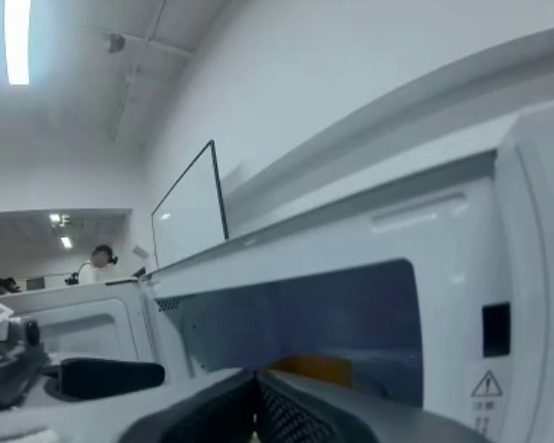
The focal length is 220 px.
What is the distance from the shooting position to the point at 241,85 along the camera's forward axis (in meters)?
1.25

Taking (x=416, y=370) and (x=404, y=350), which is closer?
(x=416, y=370)

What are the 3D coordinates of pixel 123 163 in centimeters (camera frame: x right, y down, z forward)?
(-203.2, -84.6, 257.5)

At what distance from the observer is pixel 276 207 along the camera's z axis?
1.24 metres

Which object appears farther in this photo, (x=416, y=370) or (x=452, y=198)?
(x=416, y=370)

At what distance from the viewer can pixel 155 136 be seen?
238.6 cm

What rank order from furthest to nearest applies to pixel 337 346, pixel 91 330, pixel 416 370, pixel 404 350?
pixel 337 346, pixel 404 350, pixel 416 370, pixel 91 330

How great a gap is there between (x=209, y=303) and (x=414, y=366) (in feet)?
1.13

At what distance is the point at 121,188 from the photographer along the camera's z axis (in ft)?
8.15

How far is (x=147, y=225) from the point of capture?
256.0cm

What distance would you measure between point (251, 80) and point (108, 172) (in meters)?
2.36

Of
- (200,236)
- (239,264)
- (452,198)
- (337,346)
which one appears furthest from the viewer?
(200,236)

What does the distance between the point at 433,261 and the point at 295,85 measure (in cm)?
110.6

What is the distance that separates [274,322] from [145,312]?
10.58 inches

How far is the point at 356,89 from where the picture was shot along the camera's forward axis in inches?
30.51

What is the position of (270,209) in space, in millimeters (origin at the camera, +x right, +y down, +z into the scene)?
(-37, -72, 1263)

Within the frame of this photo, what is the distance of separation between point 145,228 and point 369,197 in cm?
297.4

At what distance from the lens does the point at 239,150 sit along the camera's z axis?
1.25 metres

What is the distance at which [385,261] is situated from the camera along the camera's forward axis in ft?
0.31

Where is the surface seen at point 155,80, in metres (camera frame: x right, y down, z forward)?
(-1.204, -1.507, 1.952)

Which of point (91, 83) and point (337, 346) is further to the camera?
point (91, 83)

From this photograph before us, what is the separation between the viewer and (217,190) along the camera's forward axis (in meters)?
1.10
